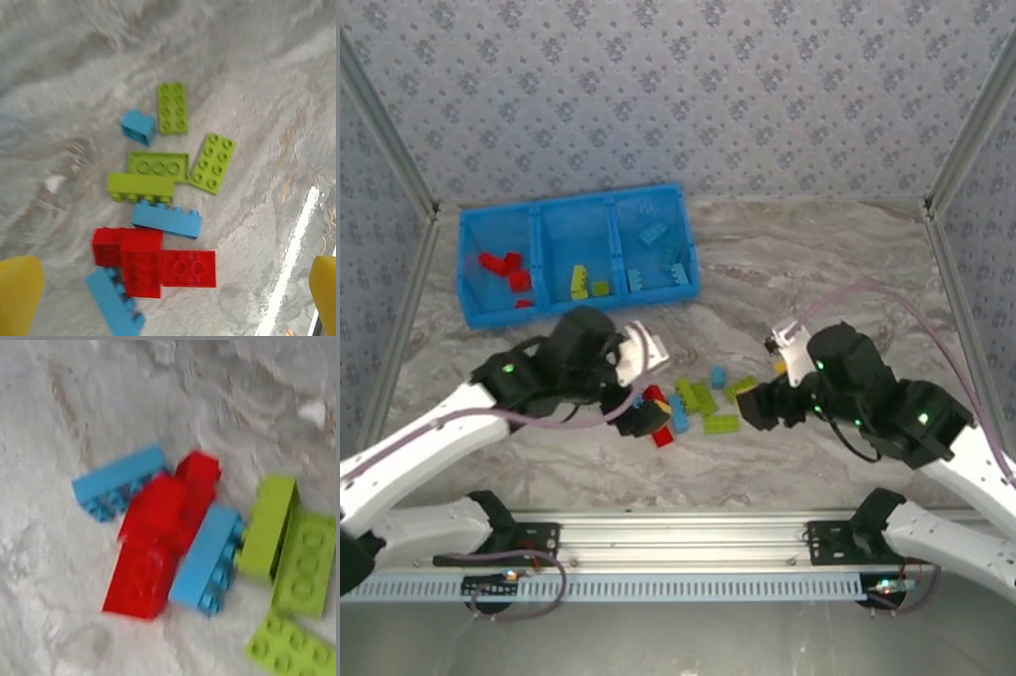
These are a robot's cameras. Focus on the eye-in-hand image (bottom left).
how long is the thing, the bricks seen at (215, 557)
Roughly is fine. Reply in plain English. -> close to 0.06 meters
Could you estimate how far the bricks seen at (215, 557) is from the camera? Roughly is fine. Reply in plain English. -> It's roughly 0.33 meters from the lens.
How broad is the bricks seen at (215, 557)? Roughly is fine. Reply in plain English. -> 0.03 meters, roughly.
